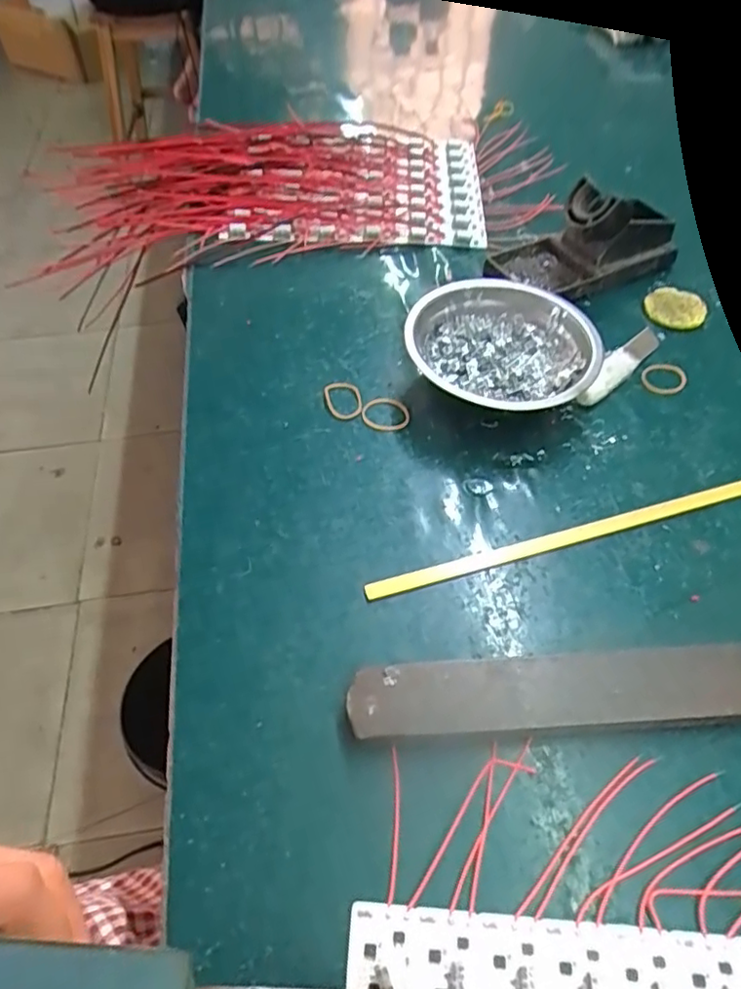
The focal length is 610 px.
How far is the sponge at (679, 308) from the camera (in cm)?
47.4
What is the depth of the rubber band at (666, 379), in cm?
43.1
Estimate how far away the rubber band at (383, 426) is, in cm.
41.0
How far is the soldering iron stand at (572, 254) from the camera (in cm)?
48.2
